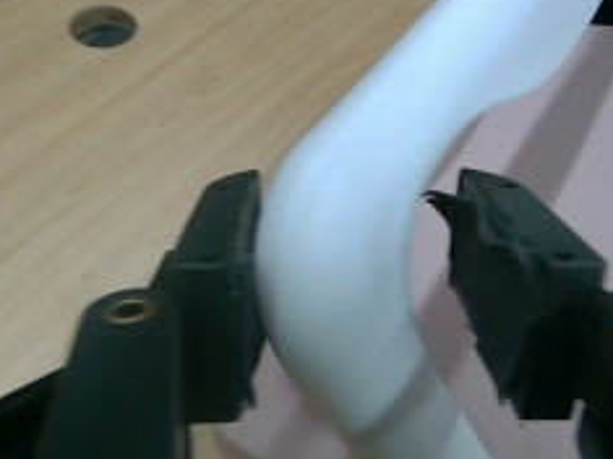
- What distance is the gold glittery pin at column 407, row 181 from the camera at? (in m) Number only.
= gold glittery pin not found
- Let me check the distance from the spot at pixel column 66, row 233 to the bend at column 343, row 259. (in m) Number only.
= 0.282
